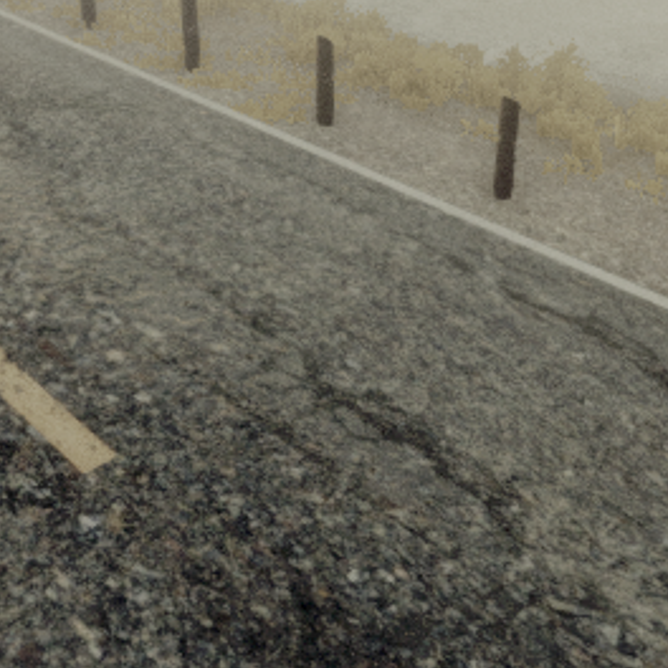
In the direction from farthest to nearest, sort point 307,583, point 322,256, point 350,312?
point 322,256, point 350,312, point 307,583

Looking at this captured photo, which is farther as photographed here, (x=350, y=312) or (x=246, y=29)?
(x=246, y=29)

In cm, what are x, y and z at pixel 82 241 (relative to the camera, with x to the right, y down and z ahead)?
(-183, -76, 664)

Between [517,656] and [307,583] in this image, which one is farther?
[307,583]

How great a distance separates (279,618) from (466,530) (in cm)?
93

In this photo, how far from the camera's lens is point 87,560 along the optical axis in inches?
169

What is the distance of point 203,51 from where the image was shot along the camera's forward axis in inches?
454

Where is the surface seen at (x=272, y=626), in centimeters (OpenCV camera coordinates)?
(-20, 117, 392)

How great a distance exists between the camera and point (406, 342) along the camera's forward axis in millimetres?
5508

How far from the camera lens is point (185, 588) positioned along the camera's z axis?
4.11 meters

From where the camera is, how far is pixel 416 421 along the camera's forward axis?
16.0ft

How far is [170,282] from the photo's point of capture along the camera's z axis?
242 inches

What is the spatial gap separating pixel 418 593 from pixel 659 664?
107cm

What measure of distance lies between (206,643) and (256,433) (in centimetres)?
121

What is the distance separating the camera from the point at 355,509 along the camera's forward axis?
4.39m

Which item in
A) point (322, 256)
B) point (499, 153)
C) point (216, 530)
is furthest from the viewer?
point (499, 153)

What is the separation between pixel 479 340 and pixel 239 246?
2119 mm

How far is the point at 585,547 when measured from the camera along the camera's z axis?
4105 millimetres

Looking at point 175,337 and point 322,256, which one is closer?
point 175,337

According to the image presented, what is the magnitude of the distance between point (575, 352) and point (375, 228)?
218 cm

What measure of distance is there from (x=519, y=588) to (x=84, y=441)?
2.40 m

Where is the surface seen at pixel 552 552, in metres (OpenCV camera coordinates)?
(1.07, 1.03, 4.10)

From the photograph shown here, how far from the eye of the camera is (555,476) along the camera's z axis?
4.48 metres
